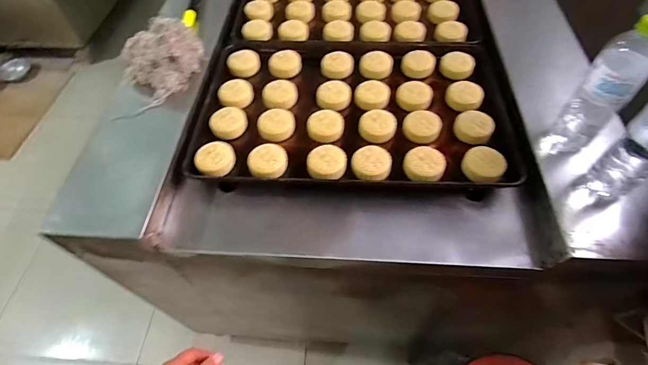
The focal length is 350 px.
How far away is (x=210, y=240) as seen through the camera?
1.982 ft

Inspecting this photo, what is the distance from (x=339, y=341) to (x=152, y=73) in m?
1.046

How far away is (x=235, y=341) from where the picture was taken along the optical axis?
1.318 meters

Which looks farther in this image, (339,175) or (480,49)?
(480,49)

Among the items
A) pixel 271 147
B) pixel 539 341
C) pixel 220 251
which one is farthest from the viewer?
pixel 539 341

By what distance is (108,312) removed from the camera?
1.573 metres

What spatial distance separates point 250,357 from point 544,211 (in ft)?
3.665

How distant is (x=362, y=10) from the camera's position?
89.1 centimetres

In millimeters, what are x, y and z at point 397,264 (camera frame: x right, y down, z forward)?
(121, 135, 585)

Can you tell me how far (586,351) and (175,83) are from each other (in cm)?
105.6

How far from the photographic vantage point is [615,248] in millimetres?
514

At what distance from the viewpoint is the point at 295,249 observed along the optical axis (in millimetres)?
596

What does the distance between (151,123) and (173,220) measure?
213mm

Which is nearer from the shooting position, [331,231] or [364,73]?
[331,231]

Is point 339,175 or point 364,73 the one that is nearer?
point 339,175

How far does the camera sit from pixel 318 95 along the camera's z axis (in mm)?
738

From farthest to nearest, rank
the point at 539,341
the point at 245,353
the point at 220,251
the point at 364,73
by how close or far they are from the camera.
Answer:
1. the point at 245,353
2. the point at 539,341
3. the point at 364,73
4. the point at 220,251

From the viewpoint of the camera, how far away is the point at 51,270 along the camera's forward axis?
1.466 m

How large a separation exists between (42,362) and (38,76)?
67.44 inches

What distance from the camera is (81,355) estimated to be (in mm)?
1518

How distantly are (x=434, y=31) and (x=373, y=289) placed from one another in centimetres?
62.0

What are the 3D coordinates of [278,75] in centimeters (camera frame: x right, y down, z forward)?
(-10.4, -24.3, 80.4)

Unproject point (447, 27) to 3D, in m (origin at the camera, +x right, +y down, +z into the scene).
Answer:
(0.295, -0.368, 0.843)
